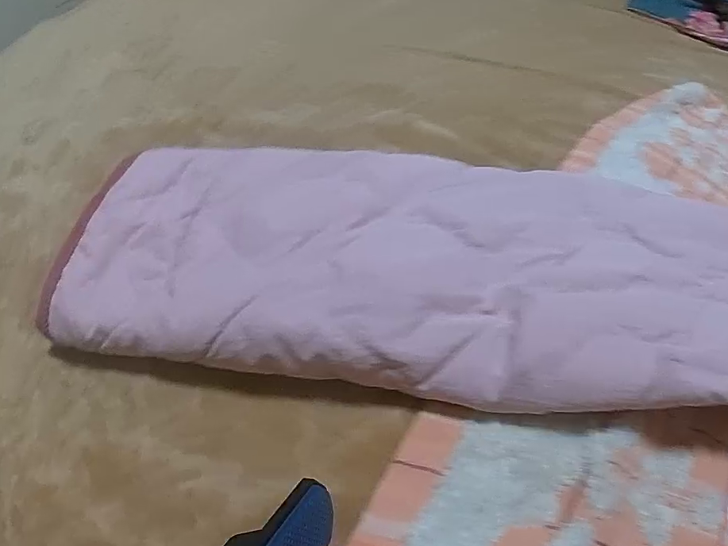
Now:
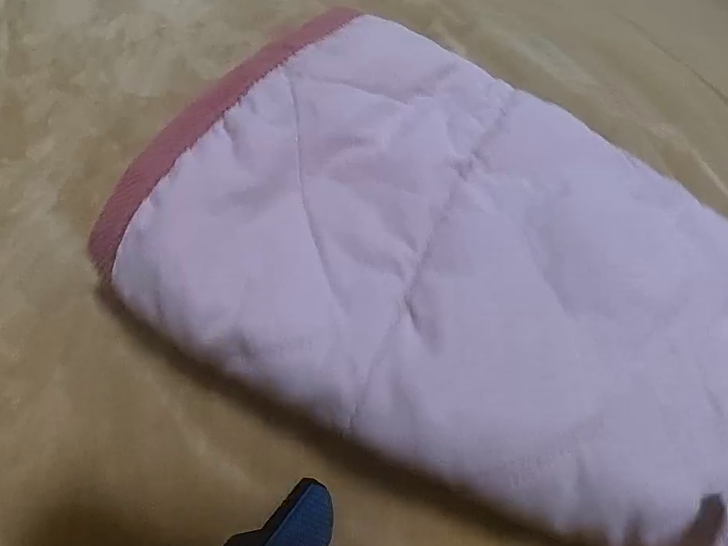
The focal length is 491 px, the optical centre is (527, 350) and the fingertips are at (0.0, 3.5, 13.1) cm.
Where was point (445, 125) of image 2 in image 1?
[184, 195]
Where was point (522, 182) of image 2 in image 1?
[226, 205]
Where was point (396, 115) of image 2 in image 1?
[158, 203]
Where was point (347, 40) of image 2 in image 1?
[129, 175]
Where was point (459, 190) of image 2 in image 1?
[189, 226]
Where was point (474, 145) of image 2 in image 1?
[200, 198]
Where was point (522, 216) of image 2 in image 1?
[225, 222]
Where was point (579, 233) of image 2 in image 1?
[258, 216]
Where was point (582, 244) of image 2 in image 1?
[258, 221]
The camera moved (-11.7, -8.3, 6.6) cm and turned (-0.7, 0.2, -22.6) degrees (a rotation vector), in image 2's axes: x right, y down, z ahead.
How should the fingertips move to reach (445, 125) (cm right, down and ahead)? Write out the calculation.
In image 1: (184, 195)
Lens distortion: too large to triangulate
Depth ≈ 14.6 cm
Right of the camera ≈ -2.7 cm
Down from the camera ≈ -7.3 cm
Offset = (right, down, depth) − fingertips = (-2.7, -7.3, 14.6) − (0.0, 3.5, 13.1) = (-2.7, -10.8, 1.5) cm
Is that point where the fingertips would close? no
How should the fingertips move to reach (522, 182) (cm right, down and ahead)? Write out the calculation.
In image 1: (226, 205)
Lens distortion: too large to triangulate
Depth ≈ 14.8 cm
Right of the camera ≈ -0.2 cm
Down from the camera ≈ -5.3 cm
Offset = (right, down, depth) − fingertips = (-0.2, -5.3, 14.8) − (0.0, 3.5, 13.1) = (-0.2, -8.8, 1.7) cm
Is that point where the fingertips would close? no
